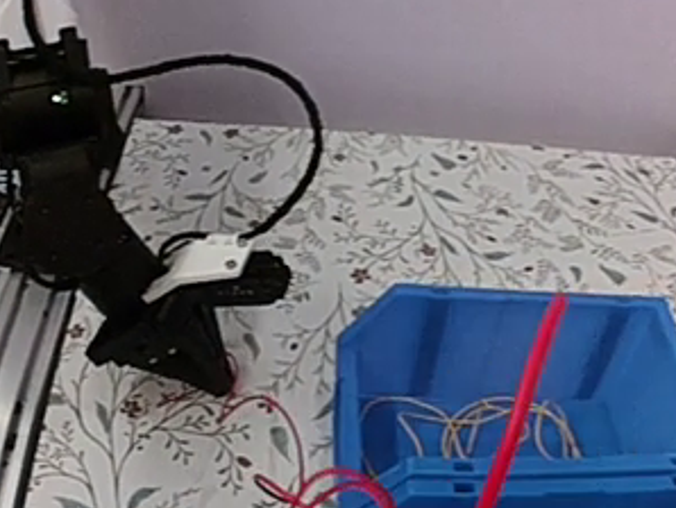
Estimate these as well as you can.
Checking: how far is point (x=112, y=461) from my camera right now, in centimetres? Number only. 52.6
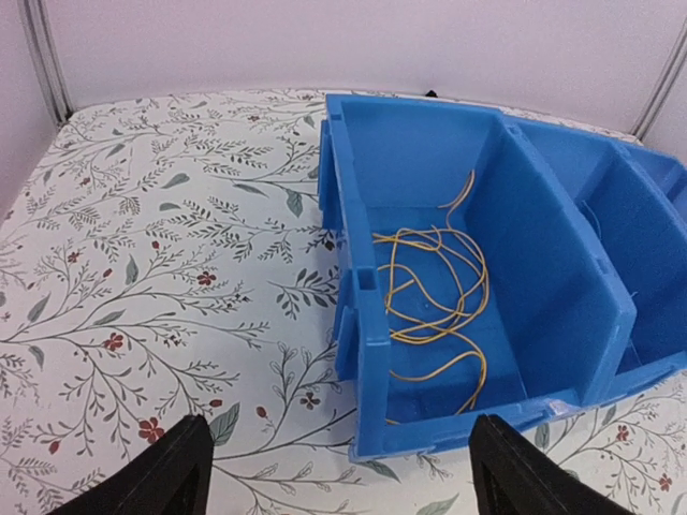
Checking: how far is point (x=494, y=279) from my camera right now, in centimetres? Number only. 28.7
